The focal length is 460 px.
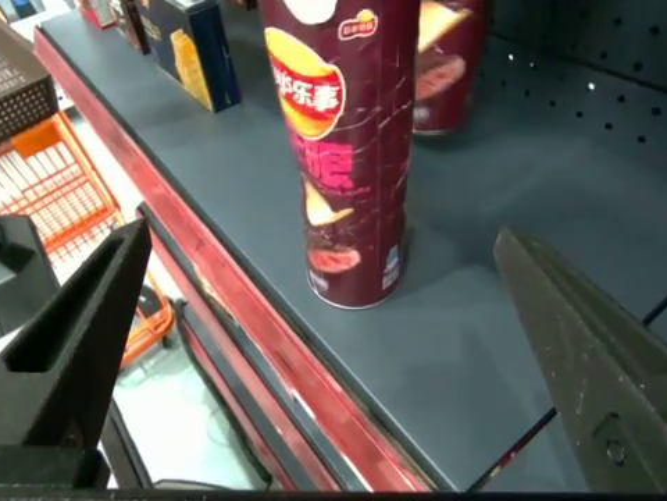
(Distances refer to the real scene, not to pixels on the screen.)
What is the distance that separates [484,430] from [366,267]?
4.33 inches

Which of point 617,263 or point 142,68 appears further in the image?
point 142,68

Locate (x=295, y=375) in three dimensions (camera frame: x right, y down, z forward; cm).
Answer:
(-2.7, 8.5, 31.1)

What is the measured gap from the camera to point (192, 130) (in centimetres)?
46.3

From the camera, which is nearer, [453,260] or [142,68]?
[453,260]

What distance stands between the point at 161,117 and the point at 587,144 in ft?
1.35

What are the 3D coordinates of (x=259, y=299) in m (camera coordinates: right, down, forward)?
(-0.055, 0.036, 0.328)

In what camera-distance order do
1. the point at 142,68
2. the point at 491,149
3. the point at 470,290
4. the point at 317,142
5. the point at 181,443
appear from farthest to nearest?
the point at 181,443
the point at 142,68
the point at 491,149
the point at 470,290
the point at 317,142

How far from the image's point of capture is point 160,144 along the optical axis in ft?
1.48

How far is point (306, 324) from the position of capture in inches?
11.99

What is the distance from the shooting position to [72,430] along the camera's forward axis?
76 millimetres

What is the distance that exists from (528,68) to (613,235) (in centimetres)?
17.2

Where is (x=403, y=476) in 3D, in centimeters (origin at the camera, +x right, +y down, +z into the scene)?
(3.7, 12.1, 24.8)

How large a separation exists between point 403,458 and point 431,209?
188 mm

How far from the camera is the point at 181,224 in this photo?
404 millimetres

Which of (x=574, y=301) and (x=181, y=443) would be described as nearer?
(x=574, y=301)

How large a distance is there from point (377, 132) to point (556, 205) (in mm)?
209

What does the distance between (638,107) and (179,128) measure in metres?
0.41

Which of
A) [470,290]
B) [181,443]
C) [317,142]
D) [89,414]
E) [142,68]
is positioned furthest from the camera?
[181,443]

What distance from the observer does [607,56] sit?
14.24 inches

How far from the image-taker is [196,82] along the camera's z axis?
0.47 meters

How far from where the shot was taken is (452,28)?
315 mm

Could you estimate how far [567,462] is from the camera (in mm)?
244
